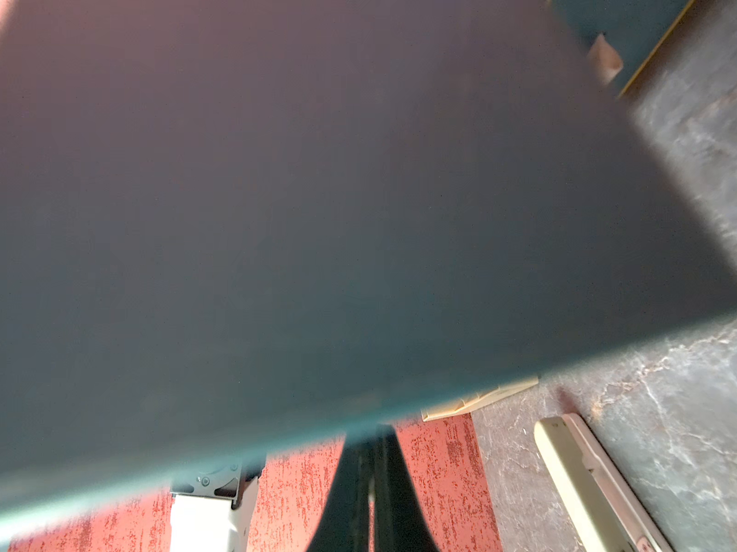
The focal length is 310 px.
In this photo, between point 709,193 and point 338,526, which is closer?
point 338,526

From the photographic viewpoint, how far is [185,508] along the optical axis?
0.254 metres

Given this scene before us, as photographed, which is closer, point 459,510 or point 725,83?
point 725,83

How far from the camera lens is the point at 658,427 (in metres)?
0.196

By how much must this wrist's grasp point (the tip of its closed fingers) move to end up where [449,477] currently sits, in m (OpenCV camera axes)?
(0.163, 0.331, 0.536)

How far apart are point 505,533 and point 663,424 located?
44.5 centimetres

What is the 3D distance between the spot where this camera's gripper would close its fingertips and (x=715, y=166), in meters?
0.196

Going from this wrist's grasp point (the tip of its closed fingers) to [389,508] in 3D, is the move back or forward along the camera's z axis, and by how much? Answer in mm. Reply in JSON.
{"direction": "back", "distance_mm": 31}

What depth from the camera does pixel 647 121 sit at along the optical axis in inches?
6.82

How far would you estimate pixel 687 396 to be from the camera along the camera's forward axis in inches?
6.89

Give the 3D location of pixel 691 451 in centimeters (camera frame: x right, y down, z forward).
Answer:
(18.4, 9.4, 17.8)

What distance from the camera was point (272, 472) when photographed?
648mm

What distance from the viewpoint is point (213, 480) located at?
25.5 centimetres

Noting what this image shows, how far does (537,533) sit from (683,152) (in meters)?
0.432

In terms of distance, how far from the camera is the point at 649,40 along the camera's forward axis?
0.156 metres

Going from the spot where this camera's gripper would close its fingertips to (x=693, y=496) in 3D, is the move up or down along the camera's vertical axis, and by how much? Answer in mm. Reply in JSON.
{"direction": "down", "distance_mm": 70}

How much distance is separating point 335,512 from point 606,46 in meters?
0.209

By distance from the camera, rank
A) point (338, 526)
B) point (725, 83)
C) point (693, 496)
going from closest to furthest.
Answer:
point (338, 526) → point (725, 83) → point (693, 496)

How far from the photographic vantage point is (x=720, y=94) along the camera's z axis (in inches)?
5.43

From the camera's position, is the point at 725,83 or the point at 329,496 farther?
the point at 725,83

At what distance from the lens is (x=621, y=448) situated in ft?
0.755

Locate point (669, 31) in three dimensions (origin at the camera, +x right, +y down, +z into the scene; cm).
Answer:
(15.2, -11.5, 15.4)

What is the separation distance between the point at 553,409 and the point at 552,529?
0.475ft

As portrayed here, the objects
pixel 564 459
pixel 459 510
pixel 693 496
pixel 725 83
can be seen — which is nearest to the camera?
pixel 725 83

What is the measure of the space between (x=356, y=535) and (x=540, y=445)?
27.8 centimetres

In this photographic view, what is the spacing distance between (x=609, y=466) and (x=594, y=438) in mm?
20

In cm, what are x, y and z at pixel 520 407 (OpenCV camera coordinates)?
(19.1, 15.4, 39.3)
